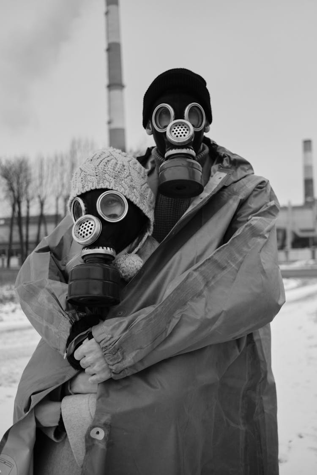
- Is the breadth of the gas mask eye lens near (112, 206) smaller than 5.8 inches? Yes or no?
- Yes
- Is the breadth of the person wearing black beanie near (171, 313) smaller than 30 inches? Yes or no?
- Yes
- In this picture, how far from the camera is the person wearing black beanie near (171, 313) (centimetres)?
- About 134.8 centimetres
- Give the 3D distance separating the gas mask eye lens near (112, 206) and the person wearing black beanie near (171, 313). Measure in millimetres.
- About 274 millimetres
